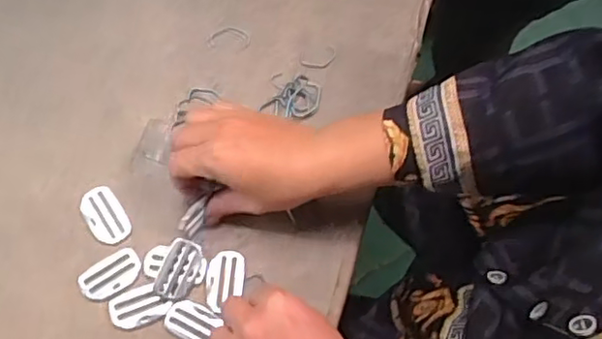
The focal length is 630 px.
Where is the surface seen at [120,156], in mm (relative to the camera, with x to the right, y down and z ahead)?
(-144, -10, 504)

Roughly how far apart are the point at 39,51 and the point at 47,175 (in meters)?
0.11

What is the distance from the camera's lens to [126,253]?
48.5 cm

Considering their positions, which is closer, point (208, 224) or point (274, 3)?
point (208, 224)

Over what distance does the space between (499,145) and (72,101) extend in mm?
336

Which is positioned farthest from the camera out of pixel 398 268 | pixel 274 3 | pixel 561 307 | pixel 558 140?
pixel 398 268

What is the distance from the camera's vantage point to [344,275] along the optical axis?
0.49 m

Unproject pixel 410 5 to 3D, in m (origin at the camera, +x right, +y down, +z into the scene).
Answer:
(0.096, -0.143, 0.551)

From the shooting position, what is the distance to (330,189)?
0.43 meters

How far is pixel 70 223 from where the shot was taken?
0.49 metres

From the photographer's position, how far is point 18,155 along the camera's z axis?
503 millimetres

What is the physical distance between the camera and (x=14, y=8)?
1.775 ft

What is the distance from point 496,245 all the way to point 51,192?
0.34 m

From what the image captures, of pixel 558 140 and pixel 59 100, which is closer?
pixel 558 140

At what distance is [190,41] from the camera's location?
531 millimetres

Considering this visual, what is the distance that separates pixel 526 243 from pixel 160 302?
279mm

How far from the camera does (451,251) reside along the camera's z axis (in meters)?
0.62

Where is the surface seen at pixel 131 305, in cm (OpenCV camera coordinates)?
(-12.7, 10.2, 47.4)

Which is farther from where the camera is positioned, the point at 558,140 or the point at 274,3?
the point at 274,3

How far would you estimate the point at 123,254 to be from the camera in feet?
1.59

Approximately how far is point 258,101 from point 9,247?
22.4 cm

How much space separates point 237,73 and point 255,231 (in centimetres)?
13.4

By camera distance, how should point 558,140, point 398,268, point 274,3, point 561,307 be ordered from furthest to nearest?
point 398,268 → point 274,3 → point 558,140 → point 561,307
